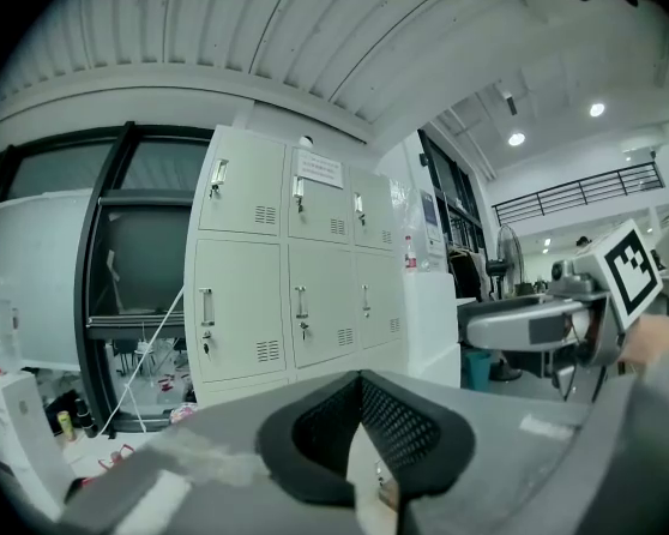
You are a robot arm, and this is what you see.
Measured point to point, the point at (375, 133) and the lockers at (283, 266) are 1.70 m apart.
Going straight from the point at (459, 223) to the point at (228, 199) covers 4.13 m.
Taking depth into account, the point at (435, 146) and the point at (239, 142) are 4.98 m apart.
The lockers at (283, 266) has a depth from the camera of 0.60 m.
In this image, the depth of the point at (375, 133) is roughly 1.53 m.
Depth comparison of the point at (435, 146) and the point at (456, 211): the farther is the point at (435, 146).
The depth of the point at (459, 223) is 3.30 m.
